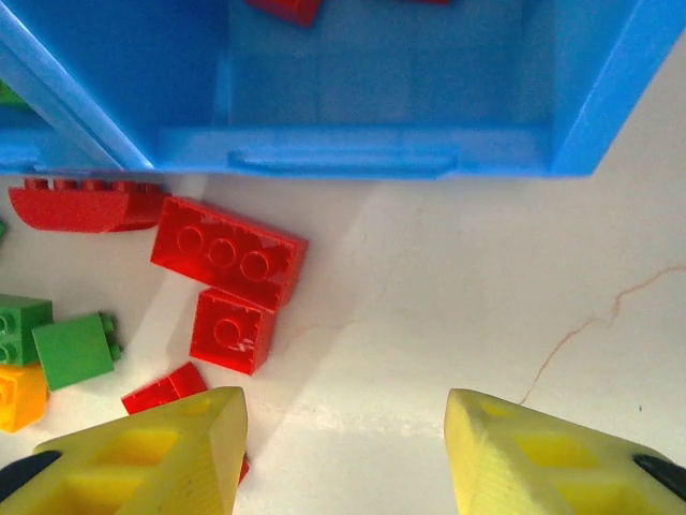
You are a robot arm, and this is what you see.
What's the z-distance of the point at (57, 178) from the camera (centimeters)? 19.7 cm
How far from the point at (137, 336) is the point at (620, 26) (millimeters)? 232 mm
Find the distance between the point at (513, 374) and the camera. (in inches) 7.3 in
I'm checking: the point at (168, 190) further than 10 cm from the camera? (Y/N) Y
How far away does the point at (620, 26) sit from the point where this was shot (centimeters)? 8.3 cm
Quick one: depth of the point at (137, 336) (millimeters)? 223 mm
